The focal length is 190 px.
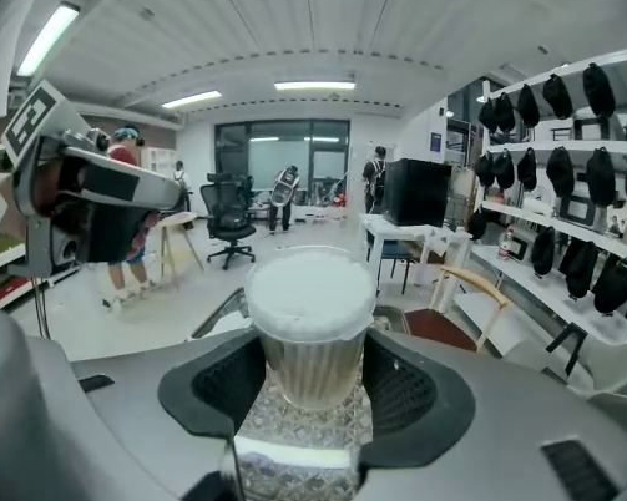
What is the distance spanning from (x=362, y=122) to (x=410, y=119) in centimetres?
109.7

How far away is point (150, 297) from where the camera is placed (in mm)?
1530

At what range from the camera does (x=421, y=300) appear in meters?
1.658

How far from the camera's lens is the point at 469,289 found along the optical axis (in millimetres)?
1710

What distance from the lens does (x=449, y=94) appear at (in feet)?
6.631

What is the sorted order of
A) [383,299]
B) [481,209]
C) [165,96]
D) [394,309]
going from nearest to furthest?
[394,309] < [481,209] < [383,299] < [165,96]

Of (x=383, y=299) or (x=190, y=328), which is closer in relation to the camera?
(x=190, y=328)

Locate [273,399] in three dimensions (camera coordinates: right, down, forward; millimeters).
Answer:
(-83, 317, 341)

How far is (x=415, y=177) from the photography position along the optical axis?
1107 millimetres

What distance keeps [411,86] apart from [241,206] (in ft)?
10.906

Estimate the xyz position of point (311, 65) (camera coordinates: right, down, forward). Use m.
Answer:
(-0.028, -2.462, 1.854)

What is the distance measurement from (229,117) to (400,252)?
474.8cm

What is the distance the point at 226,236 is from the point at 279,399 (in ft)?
6.649

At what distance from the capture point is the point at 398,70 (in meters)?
1.850

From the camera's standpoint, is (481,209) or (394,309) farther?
(481,209)

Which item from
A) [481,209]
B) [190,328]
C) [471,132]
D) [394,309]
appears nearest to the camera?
[394,309]

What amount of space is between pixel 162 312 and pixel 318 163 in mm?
4061

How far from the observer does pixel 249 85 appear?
2550mm

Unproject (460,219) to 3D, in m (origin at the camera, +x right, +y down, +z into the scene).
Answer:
(3.457, -0.669, 3.739)

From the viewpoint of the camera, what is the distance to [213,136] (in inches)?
156.63

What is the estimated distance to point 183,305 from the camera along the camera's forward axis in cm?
151.0

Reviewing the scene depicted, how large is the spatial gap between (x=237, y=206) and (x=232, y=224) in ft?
1.022

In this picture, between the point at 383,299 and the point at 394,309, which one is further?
the point at 383,299
